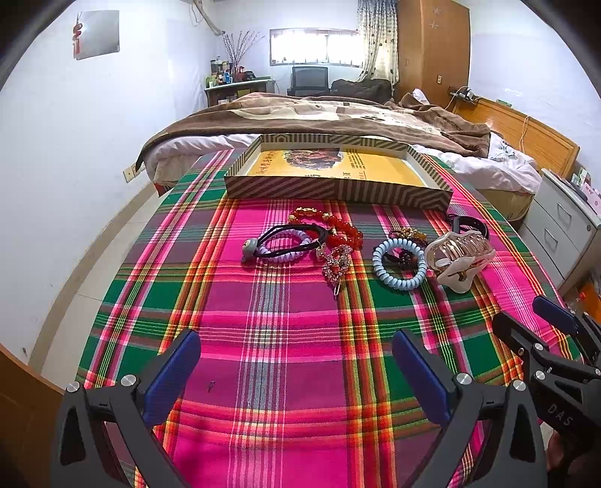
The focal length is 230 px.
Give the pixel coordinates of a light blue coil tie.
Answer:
[399,263]

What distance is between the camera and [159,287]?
0.646 ft

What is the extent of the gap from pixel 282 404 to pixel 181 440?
0.075 m

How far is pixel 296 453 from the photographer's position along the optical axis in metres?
0.104

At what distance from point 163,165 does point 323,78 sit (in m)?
2.396

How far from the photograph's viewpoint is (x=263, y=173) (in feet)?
1.168

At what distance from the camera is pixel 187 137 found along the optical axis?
0.679 metres

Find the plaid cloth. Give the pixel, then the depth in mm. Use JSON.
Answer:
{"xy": [263, 338], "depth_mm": 163}

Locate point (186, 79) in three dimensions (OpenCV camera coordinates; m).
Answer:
(-1.075, -1.765, 1.495)

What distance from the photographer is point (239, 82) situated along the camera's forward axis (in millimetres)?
2047

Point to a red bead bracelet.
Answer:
[331, 223]

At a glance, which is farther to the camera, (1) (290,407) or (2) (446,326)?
(2) (446,326)

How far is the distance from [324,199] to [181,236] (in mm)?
188

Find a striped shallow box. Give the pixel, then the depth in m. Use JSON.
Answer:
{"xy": [338, 188], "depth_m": 0.282}

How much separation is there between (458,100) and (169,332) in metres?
2.556

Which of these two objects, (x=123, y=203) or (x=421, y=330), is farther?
(x=123, y=203)

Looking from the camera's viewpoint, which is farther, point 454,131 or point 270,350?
point 454,131

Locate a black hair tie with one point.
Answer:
[283,244]

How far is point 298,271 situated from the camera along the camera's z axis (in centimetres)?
21.1

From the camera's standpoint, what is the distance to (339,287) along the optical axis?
193 mm

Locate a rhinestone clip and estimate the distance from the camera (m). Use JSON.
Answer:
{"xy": [337, 263], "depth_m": 0.205}

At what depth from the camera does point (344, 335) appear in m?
0.164

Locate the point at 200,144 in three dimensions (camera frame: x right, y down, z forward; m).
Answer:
(-0.338, -0.411, 0.678)
